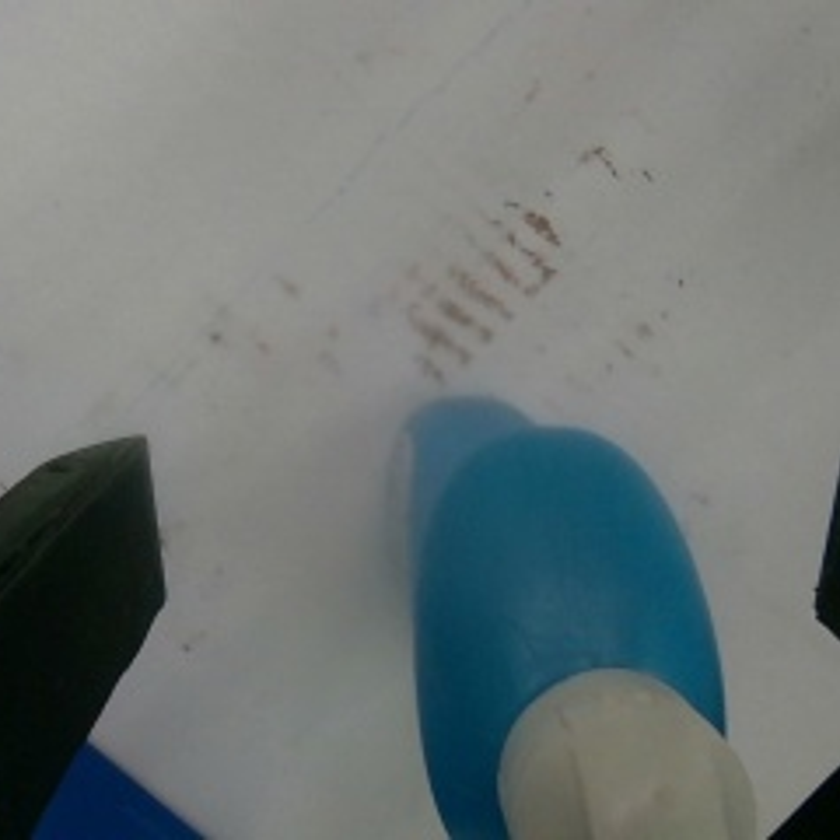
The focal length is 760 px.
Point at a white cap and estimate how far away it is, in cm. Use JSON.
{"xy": [624, 768], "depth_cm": 9.4}
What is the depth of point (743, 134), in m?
0.28
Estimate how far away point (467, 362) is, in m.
0.28
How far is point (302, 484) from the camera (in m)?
0.28
